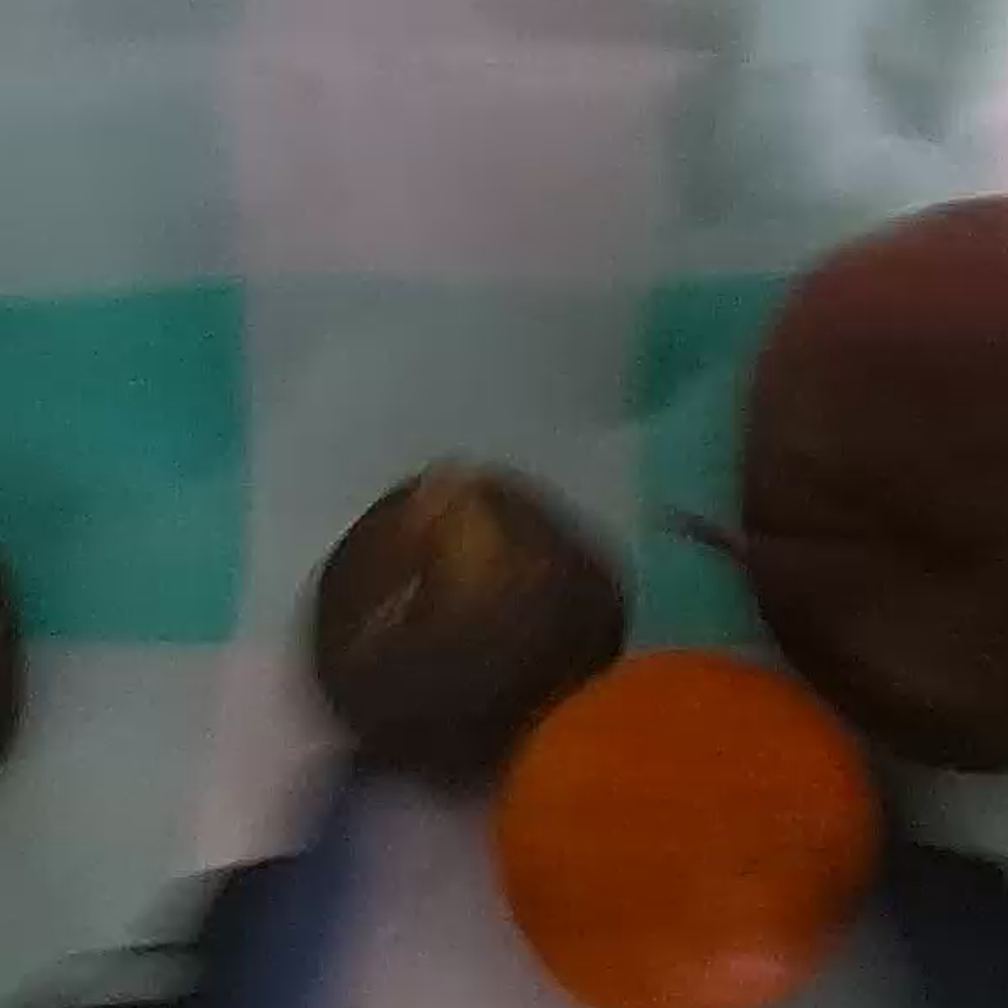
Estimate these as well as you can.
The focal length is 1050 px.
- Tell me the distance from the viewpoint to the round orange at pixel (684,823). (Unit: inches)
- 3.6 in
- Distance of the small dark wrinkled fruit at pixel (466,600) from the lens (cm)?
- 11.1 cm
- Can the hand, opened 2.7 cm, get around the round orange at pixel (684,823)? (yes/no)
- No
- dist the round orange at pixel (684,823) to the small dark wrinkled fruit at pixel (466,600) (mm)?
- 35 mm
